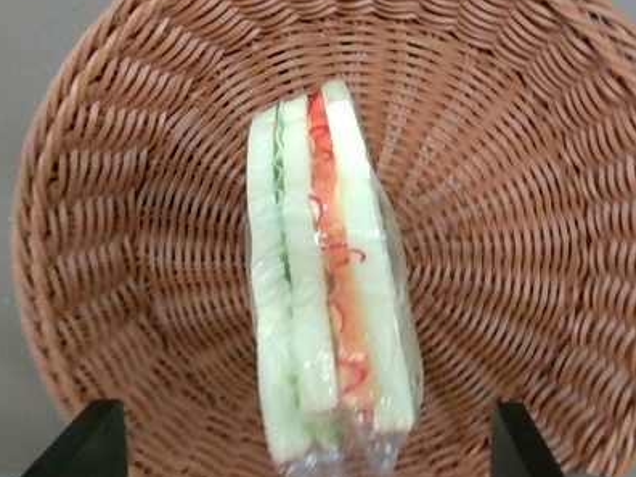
1. In which direction and by how much should the end effector translate sideways to align with the sandwich located at [328, 286]?
Right 0.002 meters
2. in gripper-cam coordinates, is the sandwich located at [328, 286] an up move or a down move?
Up
3. Could you estimate how far the sandwich located at [328, 286] is from the camera?
0.215 meters
